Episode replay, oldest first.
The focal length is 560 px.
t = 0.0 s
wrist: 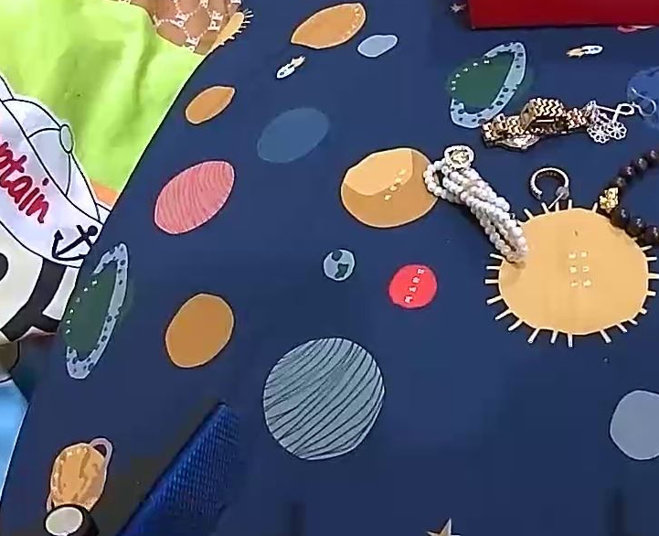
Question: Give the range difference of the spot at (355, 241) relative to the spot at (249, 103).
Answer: Close to -8.1cm.

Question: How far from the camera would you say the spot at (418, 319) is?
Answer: The depth is 21.5cm.

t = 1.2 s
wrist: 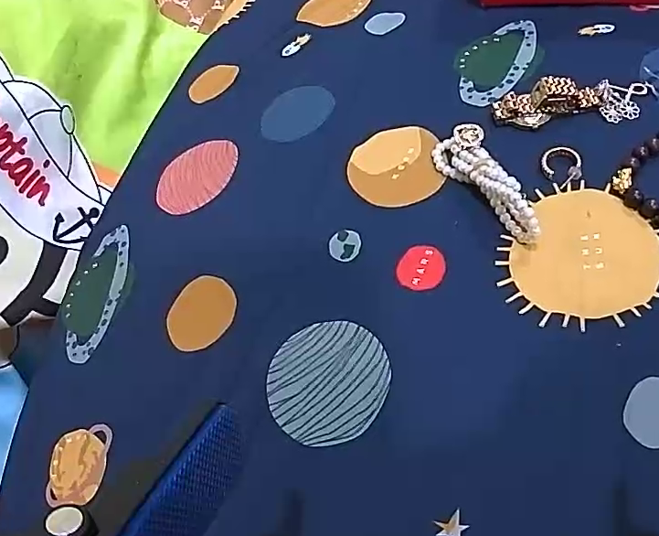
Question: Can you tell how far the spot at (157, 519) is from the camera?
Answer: Roughly 8.6cm from the viewpoint.

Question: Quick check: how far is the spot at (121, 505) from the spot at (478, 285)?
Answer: Roughly 15.6cm in a straight line.

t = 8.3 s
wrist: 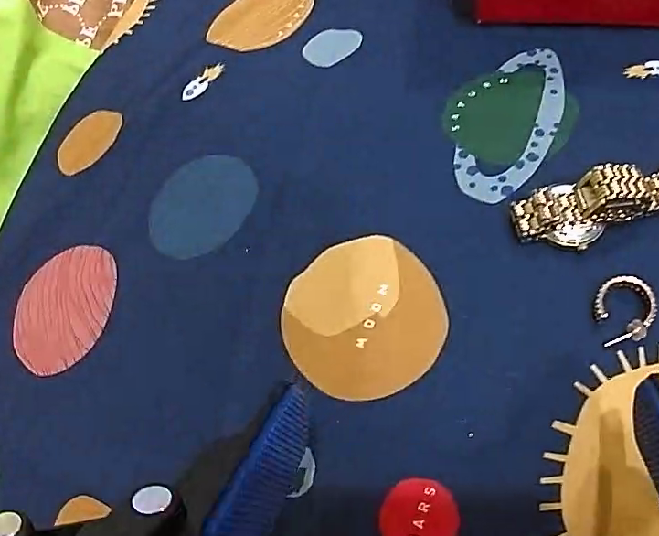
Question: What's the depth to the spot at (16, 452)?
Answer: 15.9cm, roughly.

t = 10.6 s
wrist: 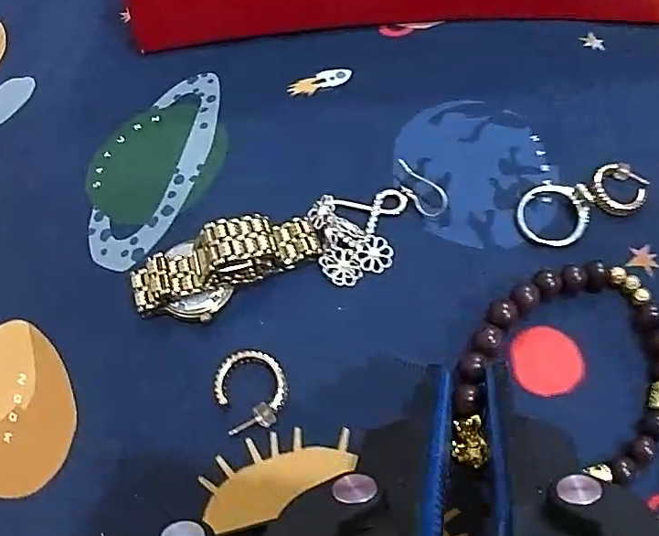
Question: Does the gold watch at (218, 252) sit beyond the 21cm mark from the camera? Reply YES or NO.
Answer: NO

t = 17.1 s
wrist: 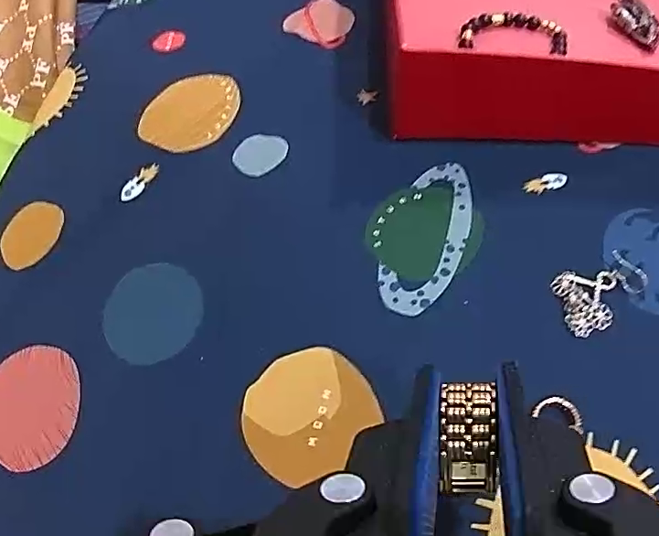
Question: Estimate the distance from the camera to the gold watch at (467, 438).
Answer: The gold watch at (467, 438) sits about 11.3cm away.

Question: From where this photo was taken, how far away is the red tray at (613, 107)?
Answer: The camera is 21.8cm from the red tray at (613, 107).

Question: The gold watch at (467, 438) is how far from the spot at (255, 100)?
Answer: That's roughly 20.1cm.

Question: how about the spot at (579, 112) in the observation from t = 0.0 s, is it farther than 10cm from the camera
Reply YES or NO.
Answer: YES

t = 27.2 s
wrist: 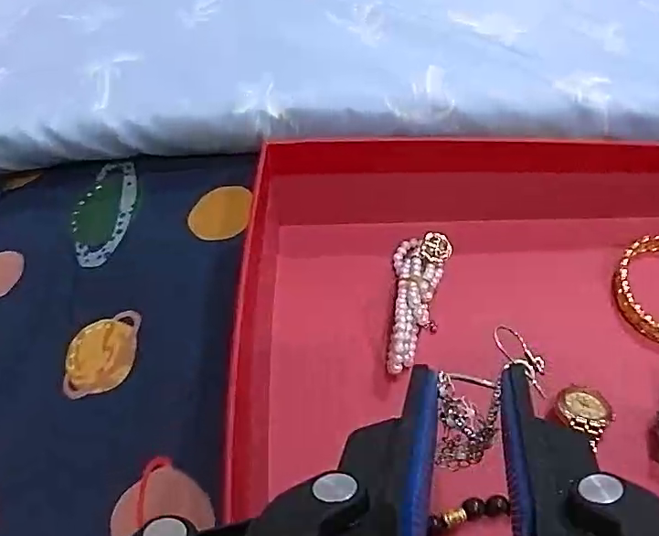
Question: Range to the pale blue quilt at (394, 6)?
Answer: The depth is 31.9cm.

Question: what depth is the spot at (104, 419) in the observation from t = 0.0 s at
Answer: The depth is 23.3cm.

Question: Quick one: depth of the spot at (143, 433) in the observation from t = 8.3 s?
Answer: 15.2cm or so.

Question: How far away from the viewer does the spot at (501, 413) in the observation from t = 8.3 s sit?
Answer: Estimated at 13.3cm.

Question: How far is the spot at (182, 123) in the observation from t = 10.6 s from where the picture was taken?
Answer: Maybe 17.4cm.

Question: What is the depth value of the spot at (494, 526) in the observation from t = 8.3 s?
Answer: Around 12.0cm.

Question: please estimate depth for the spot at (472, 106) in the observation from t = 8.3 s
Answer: Maybe 18.3cm.

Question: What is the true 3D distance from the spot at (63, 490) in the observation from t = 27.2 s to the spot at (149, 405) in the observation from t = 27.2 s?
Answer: 5.1cm or so.

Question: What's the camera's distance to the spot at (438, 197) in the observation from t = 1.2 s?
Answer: The camera is 23.4cm from the spot at (438, 197) in the observation from t = 1.2 s.

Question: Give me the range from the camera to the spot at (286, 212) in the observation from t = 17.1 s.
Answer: The spot at (286, 212) in the observation from t = 17.1 s sits about 22.5cm away.

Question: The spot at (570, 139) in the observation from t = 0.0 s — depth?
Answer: Maybe 24.3cm.

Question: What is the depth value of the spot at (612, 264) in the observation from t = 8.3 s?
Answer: I'd say 14.4cm.

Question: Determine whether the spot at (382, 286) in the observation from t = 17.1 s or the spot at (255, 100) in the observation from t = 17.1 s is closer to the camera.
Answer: The spot at (382, 286) in the observation from t = 17.1 s, I think.

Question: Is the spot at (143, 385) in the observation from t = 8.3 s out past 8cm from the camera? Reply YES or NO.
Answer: YES

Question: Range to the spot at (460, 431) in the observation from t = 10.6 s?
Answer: That's 12.2cm.

